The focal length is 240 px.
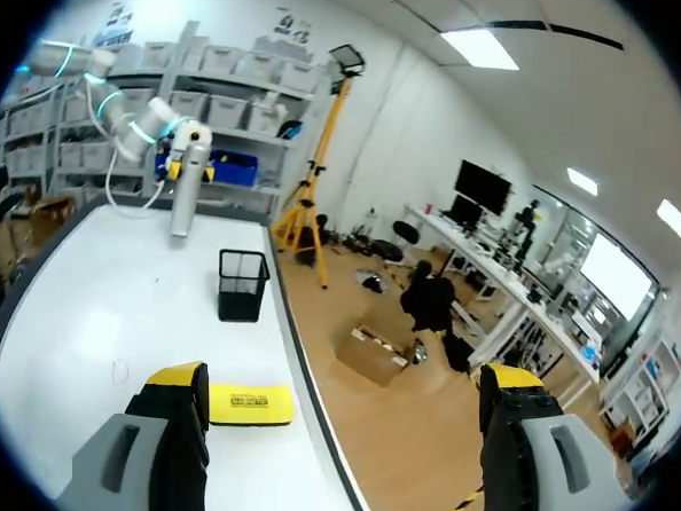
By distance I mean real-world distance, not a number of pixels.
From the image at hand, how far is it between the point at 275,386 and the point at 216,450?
0.395 feet

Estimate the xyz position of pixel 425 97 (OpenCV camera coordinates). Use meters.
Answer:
(1.047, -1.973, 2.406)

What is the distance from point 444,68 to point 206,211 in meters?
3.314

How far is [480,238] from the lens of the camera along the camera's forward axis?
216.3cm

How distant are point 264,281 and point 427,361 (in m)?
1.592

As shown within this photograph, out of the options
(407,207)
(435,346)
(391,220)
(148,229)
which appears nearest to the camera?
(148,229)

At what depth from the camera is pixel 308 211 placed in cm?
224.4

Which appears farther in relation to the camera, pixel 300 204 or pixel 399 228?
pixel 399 228

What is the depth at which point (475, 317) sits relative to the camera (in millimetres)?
2417

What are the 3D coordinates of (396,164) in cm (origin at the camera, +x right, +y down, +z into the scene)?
(67.5, -112.0, 276.0)

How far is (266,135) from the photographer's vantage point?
5.453 ft

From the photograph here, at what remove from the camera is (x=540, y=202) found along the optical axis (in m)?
4.031

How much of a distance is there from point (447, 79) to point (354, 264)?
9.001 feet

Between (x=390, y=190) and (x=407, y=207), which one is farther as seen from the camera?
(x=390, y=190)

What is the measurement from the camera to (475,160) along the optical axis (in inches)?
125.43

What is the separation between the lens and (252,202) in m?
2.099

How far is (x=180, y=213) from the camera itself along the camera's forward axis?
0.390 meters

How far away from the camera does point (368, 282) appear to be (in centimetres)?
219.1

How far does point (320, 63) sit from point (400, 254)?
1.944 metres

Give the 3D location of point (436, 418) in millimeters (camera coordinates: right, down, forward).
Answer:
(568, 968, 1113)

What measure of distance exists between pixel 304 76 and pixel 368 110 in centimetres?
102.2

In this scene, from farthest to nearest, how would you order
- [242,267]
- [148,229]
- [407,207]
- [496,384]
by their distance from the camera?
[407,207] > [148,229] > [242,267] > [496,384]

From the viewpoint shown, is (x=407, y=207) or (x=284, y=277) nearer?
(x=284, y=277)
